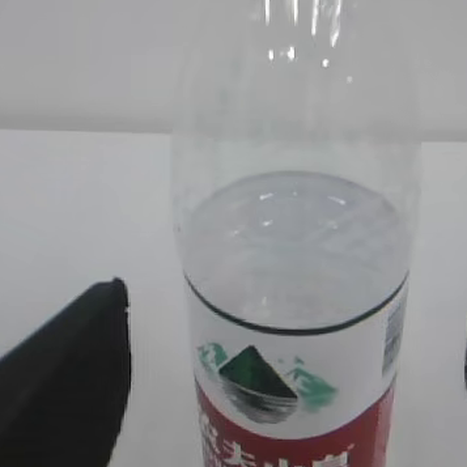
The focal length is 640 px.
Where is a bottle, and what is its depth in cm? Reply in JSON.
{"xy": [281, 395], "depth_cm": 15.9}
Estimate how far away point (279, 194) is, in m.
0.141
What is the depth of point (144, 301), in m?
0.316
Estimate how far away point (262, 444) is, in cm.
17.2
